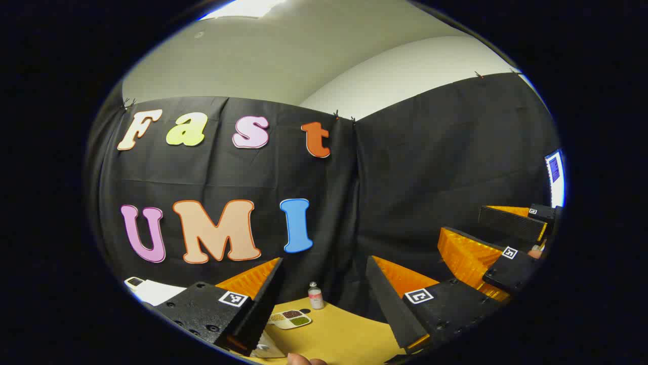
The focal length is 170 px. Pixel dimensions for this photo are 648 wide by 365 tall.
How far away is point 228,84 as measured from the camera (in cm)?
161.9

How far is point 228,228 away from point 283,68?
224.5 centimetres

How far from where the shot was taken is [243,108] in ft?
2.47

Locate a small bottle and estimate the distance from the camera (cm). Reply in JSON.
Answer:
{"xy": [316, 296], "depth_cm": 54.8}

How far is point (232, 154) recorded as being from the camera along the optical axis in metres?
0.68

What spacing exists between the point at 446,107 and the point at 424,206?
2.213ft

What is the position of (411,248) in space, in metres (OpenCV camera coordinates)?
(0.457, 0.371, 0.697)

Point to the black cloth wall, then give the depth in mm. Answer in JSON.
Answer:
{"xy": [430, 167], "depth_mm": 717}

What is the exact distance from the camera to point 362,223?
3.019 feet

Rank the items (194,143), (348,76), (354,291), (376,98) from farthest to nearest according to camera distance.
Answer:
(348,76) > (376,98) > (354,291) > (194,143)

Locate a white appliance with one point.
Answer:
[152,291]

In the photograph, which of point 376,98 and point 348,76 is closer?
point 376,98

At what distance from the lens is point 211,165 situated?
0.61m

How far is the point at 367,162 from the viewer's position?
1001mm

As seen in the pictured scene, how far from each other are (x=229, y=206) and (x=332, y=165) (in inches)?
25.18

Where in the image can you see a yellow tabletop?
[344,334]

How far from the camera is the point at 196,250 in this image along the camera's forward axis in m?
0.47

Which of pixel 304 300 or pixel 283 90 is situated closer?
pixel 304 300

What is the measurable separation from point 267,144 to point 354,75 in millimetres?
1754

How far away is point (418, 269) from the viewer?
658mm

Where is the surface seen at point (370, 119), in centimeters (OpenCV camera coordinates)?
(33.2, -54.2, 103.2)
